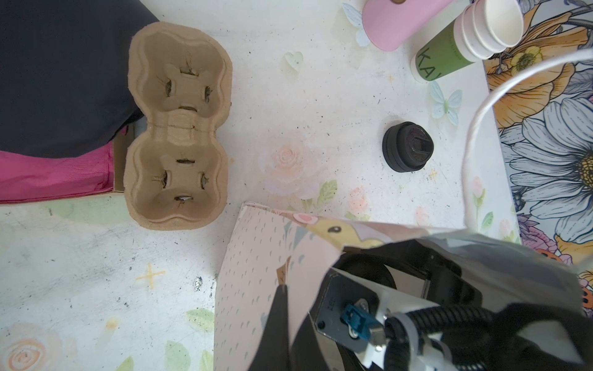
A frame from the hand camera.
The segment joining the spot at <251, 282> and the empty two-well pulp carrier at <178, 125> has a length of 18 cm.
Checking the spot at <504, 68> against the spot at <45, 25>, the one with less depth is the spot at <45, 25>.
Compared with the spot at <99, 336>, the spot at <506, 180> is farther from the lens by 27 cm.
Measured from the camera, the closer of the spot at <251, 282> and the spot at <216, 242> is the spot at <251, 282>.
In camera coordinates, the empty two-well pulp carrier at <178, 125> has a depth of 23 cm.
